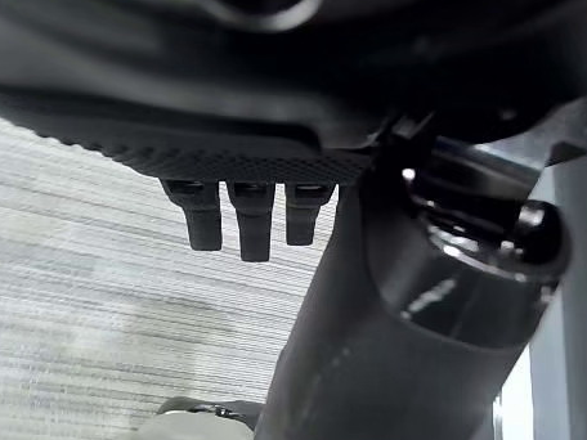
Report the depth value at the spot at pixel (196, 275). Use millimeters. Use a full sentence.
The spot at pixel (196, 275) is at a depth of 597 millimetres.
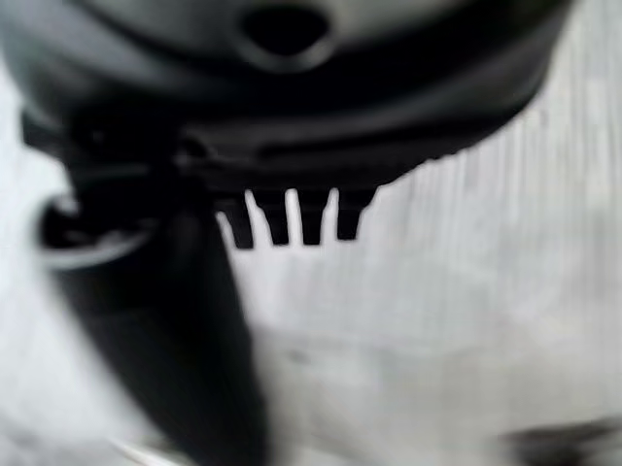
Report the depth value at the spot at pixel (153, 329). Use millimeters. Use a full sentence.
The spot at pixel (153, 329) is at a depth of 77 millimetres.
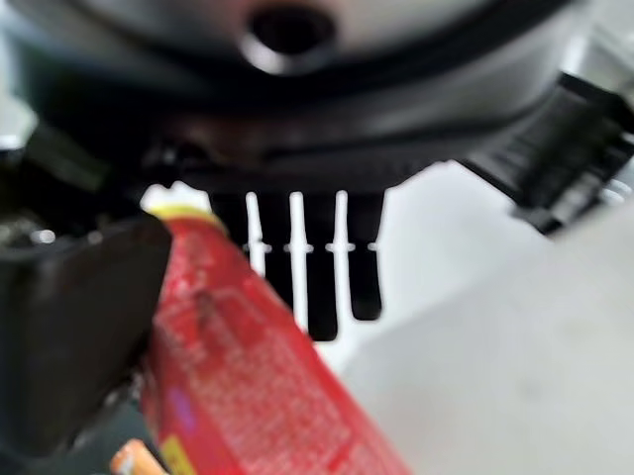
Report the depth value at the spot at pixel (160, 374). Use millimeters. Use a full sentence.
The spot at pixel (160, 374) is at a depth of 74 millimetres.
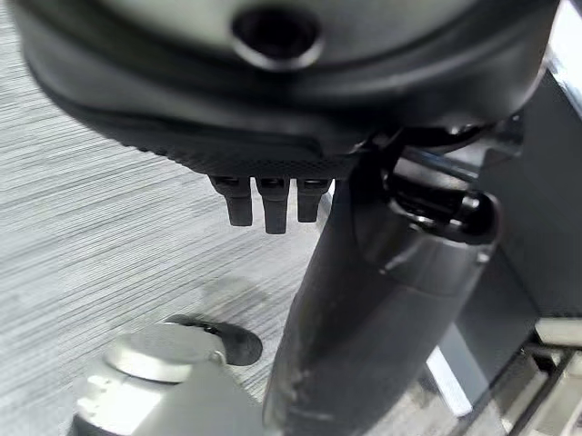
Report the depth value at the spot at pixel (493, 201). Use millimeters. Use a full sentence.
The spot at pixel (493, 201) is at a depth of 63 millimetres.
